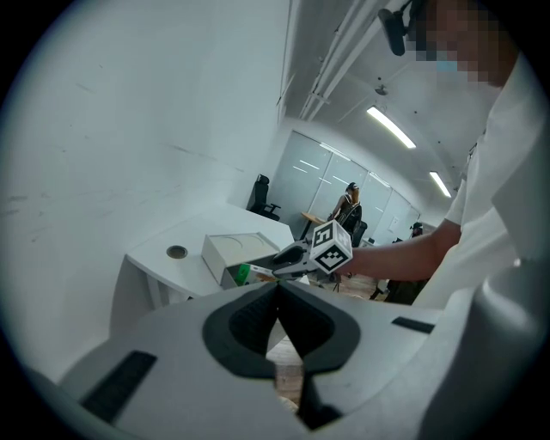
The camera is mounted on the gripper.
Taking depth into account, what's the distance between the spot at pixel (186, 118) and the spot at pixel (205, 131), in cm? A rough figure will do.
Approximately 14 centimetres.
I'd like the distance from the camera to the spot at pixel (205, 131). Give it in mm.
418 millimetres or so.
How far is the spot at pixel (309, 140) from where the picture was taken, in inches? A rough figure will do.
Estimated at 105 inches.
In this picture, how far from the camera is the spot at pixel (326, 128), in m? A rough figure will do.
About 2.55 metres.
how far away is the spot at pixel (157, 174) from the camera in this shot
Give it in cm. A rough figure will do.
Its depth is about 29 centimetres.
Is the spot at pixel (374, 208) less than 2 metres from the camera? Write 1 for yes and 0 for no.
0
